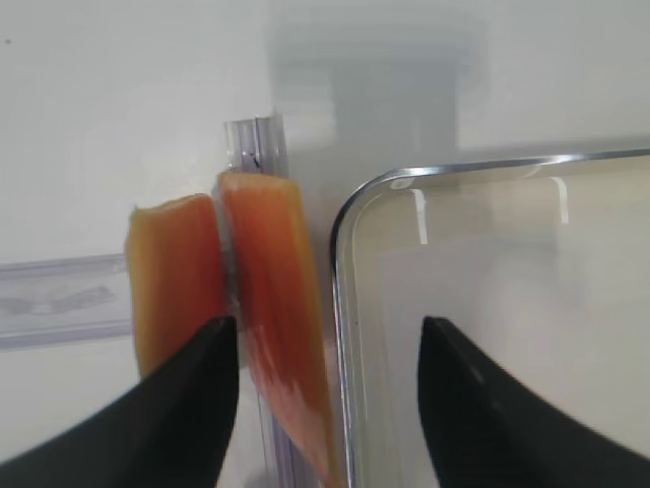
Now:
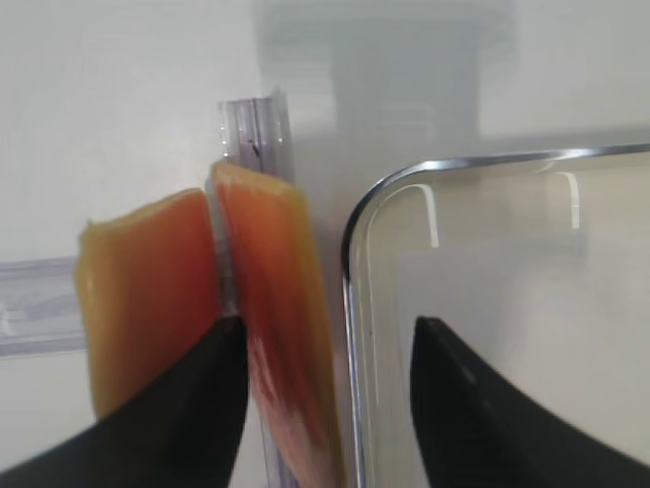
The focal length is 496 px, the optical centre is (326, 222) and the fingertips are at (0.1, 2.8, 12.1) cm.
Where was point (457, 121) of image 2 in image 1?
[437, 134]
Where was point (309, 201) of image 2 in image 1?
[303, 202]
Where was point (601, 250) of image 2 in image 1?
[571, 249]
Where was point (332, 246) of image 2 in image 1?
[322, 247]
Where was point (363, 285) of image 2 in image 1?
[348, 279]
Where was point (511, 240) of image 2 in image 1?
[488, 238]
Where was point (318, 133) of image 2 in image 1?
[313, 146]
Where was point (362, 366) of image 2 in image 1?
[349, 350]
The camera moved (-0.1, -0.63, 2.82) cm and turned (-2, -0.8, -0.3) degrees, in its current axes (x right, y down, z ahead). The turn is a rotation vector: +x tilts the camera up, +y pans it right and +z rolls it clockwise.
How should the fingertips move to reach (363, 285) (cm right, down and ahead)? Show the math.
Same point in image 1: (348, 279)
Lens distortion: small
Corrected for the turn = (348, 279) rotated by (2, 0.8, 0.3) degrees = (355, 262)
Disparity in y = 262 - 285 = -23 px
Pixels from centre = 262 - 222 = 40 px
Depth = (focal length · move down - pixels from centre · move ahead) / disparity = (496 · (-0.63) - 40 · 2.82) / (-23) = (-312.48 - 112.8) / (-23) = -425.28 / (-23) = 18.5 cm
Right of the camera = (x - centre x) · depth / focal length = (363 - 326) · 18.5 / 496 = 1.4 cm
Down from the camera = (y - centre y) · depth / focal length = (285 - 222) · 18.5 / 496 = 2.3 cm
Offset = (right, down, depth) - fingertips = (1.4, 2.3, 18.5) - (0.1, 2.8, 12.1) = (1.3, -0.5, 6.4) cm
Is that point where the fingertips would close? no
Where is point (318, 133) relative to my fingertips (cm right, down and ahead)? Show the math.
Same point in image 1: (313, 146)
Lens distortion: small
Corrected for the turn = (313, 146) rotated by (2, 0.8, 0.3) degrees = (320, 128)
Disparity in y = 128 - 133 = -5 px, too small to triangulate
Depth ≈ 17.4 cm
Right of the camera = (x - centre x) · depth / focal length = (318 - 326) · 17.4 / 496 = -0.3 cm
Down from the camera = (y - centre y) · depth / focal length = (133 - 222) · 17.4 / 496 = -3.1 cm
Offset = (right, down, depth) - fingertips = (-0.3, -3.1, 17.4) - (0.1, 2.8, 12.1) = (-0.4, -5.9, 5.3) cm
Is that point where the fingertips would close? no
